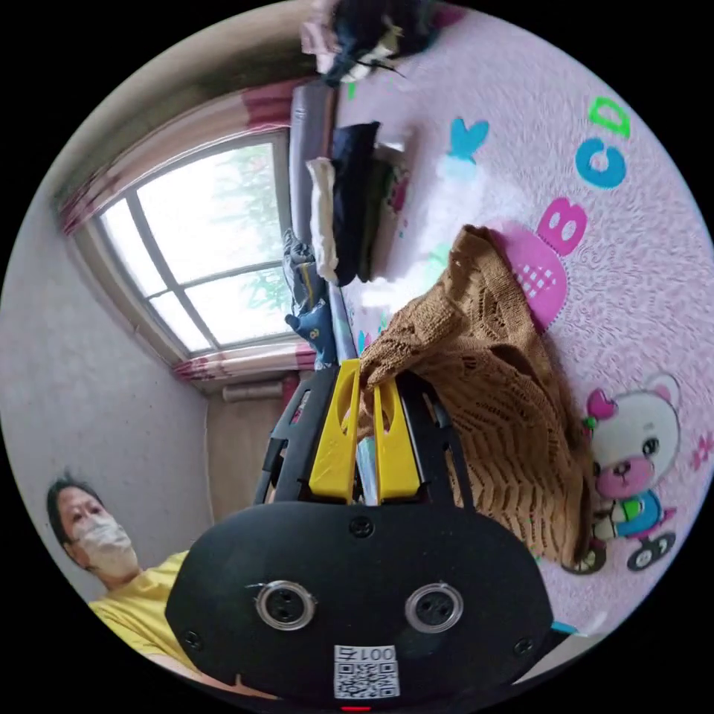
closer one (the surface at (213, 439), the surface at (331, 191)):
The surface at (331, 191).
closer one (the surface at (217, 374), the surface at (204, 262)):
The surface at (204, 262).
Euclidean the surface at (213, 439)–the surface at (175, 361):
1.5 metres.
depth to the surface at (251, 359):
2.7 metres.
